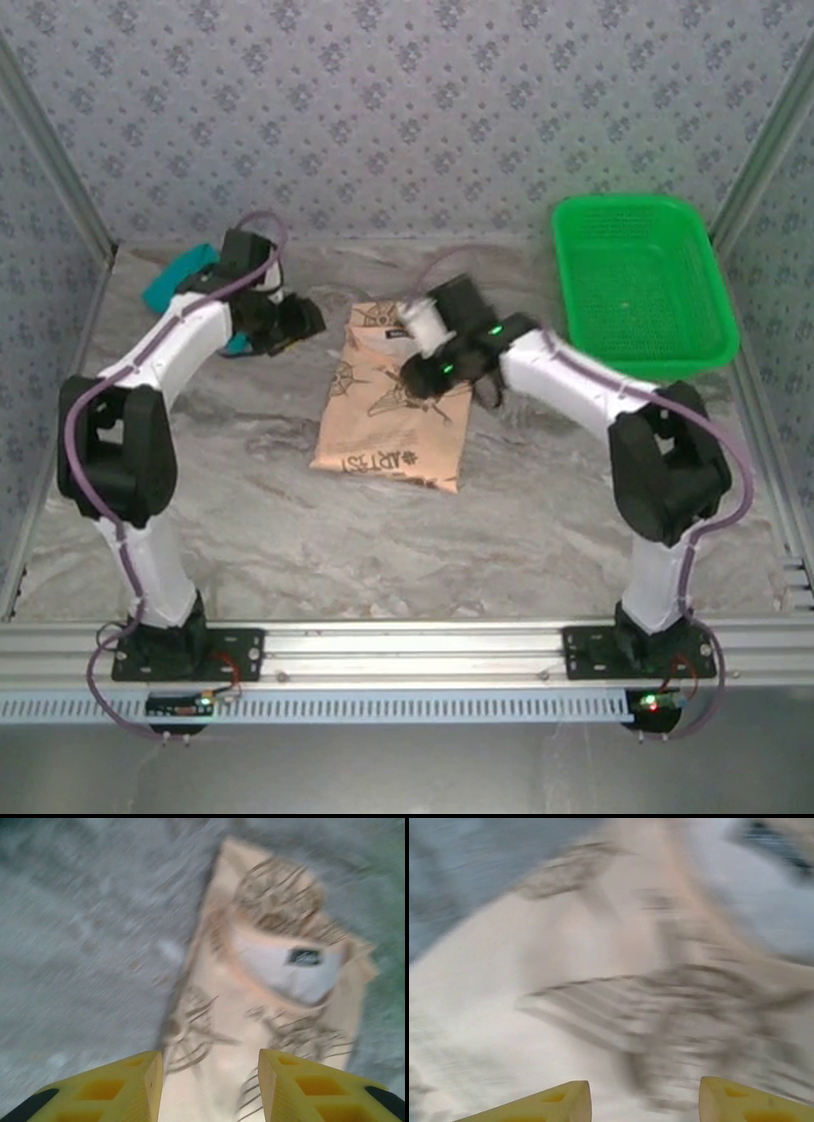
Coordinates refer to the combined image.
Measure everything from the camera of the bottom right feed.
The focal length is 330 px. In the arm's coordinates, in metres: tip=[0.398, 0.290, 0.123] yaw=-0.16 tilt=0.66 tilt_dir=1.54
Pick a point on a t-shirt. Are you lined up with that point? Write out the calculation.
T-shirt: pixel (543, 981)
Spot straight below the gripper: (662, 1068)
Offset right in the picture ≈ -0.070 m
Offset up in the picture ≈ 0.051 m
Picture right, in the arm's axes = (cos(yaw), sin(yaw)) = (cos(-0.16), sin(-0.16)) = (0.987, -0.159)
Picture up, in the arm's axes = (-sin(yaw), cos(yaw)) = (0.159, 0.987)
Move = offset right · picture right + offset up · picture up = -0.070 · (0.987, -0.159) + 0.051 · (0.159, 0.987) = (-0.061, 0.061) m
New position = tip + move = (0.398, 0.290) + (-0.061, 0.061) = (0.337, 0.351) m
Length of the move = √((-0.061)² + 0.061²) = 0.086 m
Lined up (within 0.02 m)? 0.086 ≥ 0.02, so no
